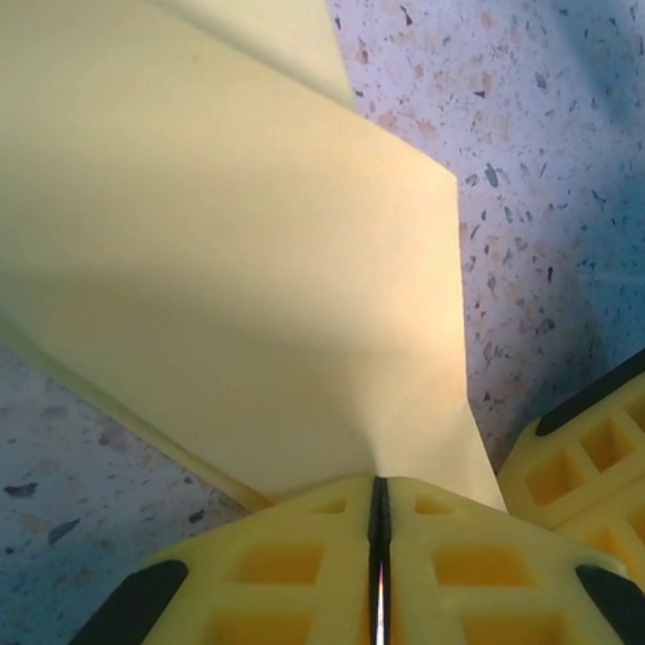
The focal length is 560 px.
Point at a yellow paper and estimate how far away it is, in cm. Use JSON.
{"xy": [209, 246], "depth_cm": 7.4}
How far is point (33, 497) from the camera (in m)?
0.067
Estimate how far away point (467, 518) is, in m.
0.074
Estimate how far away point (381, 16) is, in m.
0.093
